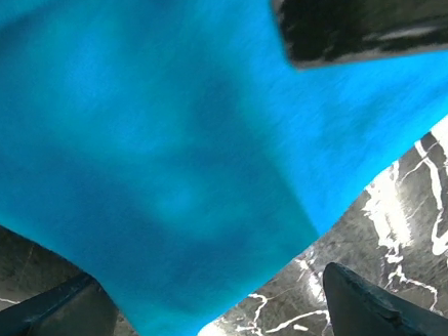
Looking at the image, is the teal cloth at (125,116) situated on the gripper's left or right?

Left

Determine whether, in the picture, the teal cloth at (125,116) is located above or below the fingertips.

Above

